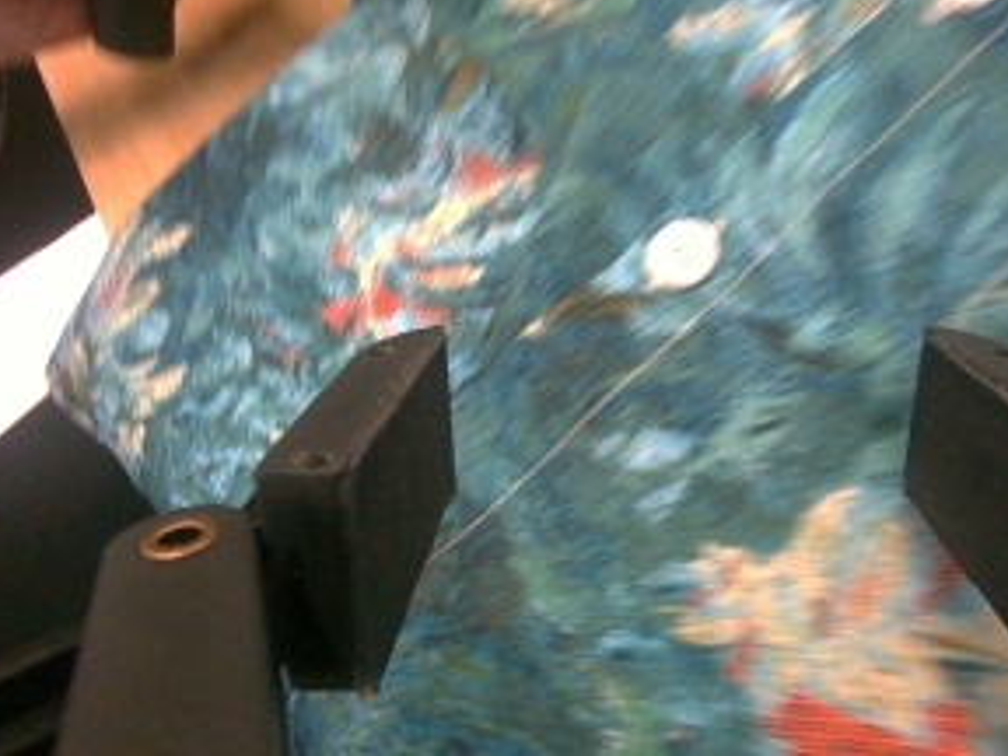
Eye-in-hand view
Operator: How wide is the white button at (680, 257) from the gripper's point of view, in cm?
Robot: 1.4 cm or so.
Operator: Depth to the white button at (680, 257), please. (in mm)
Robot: The depth is 143 mm.
